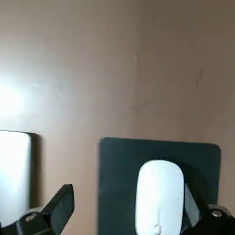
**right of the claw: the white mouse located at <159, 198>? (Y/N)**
Y.

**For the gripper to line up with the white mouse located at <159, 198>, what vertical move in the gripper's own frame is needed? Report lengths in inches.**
down: 2.1

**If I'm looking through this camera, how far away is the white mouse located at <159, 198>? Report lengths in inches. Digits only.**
9.2

